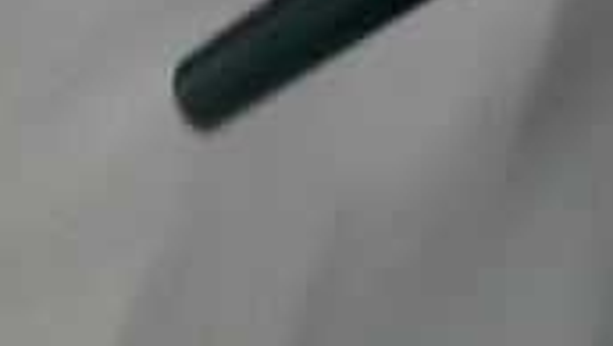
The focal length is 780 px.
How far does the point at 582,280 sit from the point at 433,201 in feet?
0.12

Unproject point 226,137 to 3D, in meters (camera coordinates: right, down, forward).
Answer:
(-0.018, -0.008, 0.173)

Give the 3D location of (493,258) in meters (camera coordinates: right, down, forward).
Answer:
(0.040, 0.019, 0.169)

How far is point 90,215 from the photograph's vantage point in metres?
0.17

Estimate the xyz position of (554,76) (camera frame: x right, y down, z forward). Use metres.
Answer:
(0.058, -0.022, 0.185)

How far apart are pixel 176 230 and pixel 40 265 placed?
0.03 meters

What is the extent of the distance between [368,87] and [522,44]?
39 millimetres

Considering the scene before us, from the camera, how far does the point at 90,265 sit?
0.529 ft

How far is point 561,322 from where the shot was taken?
6.54 inches

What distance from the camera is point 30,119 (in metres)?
0.17

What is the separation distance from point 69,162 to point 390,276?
0.07m

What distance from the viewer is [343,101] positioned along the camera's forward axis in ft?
0.58

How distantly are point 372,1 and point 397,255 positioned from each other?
0.192 ft

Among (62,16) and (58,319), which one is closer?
(58,319)

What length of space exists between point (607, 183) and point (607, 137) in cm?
1.1

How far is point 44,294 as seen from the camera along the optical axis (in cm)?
15.8

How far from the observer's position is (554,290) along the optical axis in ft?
0.55

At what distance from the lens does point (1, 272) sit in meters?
0.16

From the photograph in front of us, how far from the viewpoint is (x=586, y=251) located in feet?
0.56

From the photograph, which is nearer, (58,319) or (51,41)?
(58,319)

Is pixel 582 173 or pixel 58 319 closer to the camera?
pixel 58 319
